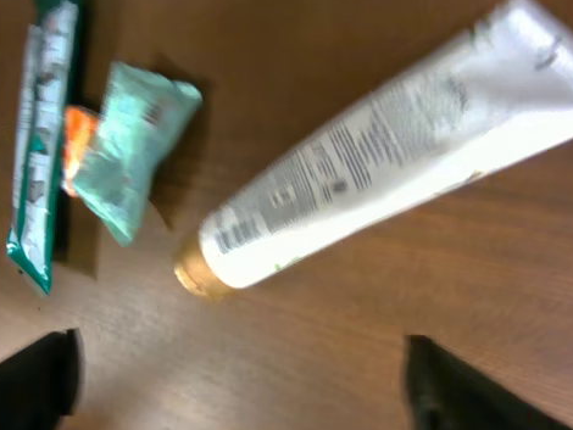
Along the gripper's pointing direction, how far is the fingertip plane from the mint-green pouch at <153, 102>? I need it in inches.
8.9in
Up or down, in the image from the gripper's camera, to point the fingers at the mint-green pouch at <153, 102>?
up
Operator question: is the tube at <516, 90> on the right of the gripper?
yes
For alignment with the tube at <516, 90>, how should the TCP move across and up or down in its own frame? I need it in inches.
right: 4.3in / up: 2.0in
